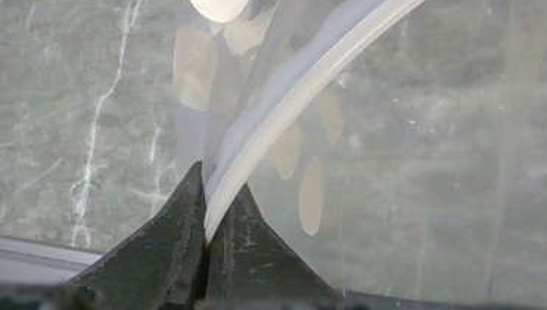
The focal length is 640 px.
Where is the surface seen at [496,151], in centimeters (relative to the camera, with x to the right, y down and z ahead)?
(11.9, -0.3, 34.7)

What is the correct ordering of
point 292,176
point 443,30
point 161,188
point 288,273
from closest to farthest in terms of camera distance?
1. point 288,273
2. point 443,30
3. point 292,176
4. point 161,188

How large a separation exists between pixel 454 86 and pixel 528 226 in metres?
0.090

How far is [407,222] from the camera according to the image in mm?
381

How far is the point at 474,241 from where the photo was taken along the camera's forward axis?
373 millimetres

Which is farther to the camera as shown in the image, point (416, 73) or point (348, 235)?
point (348, 235)

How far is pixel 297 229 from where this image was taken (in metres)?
0.407

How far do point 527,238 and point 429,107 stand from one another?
0.092m

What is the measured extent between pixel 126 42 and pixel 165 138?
2.61 inches

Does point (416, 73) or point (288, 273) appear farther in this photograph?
point (416, 73)

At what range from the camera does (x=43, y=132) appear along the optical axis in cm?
43.8

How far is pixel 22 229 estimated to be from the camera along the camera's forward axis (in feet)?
1.587

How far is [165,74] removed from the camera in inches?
15.33

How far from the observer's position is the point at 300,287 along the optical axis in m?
0.081

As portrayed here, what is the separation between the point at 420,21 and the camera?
329 millimetres

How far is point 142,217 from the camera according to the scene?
17.42 inches

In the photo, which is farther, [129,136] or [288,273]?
[129,136]

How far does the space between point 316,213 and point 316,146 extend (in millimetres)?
45

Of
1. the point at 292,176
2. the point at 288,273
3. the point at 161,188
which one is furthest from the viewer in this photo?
the point at 161,188

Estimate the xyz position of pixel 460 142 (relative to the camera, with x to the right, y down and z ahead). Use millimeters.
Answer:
(101, -7, 351)

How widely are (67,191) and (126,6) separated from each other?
0.151 meters

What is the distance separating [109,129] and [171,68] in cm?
6.8

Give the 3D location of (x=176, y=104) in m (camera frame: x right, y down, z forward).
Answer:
(-0.061, -0.032, 0.390)
